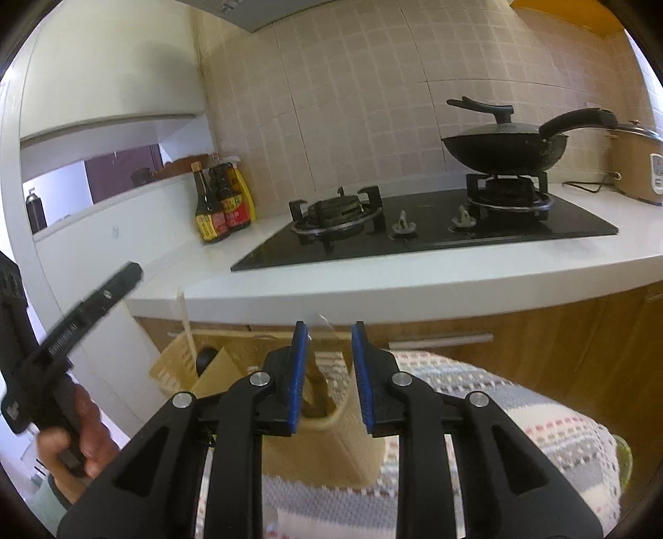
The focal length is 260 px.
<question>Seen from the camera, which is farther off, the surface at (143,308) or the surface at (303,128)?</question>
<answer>surface at (303,128)</answer>
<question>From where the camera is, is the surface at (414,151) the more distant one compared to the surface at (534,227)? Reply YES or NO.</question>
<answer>YES.</answer>
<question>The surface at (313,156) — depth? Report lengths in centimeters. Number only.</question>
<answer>80.6</answer>
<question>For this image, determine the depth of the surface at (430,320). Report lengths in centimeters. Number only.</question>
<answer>28.0</answer>
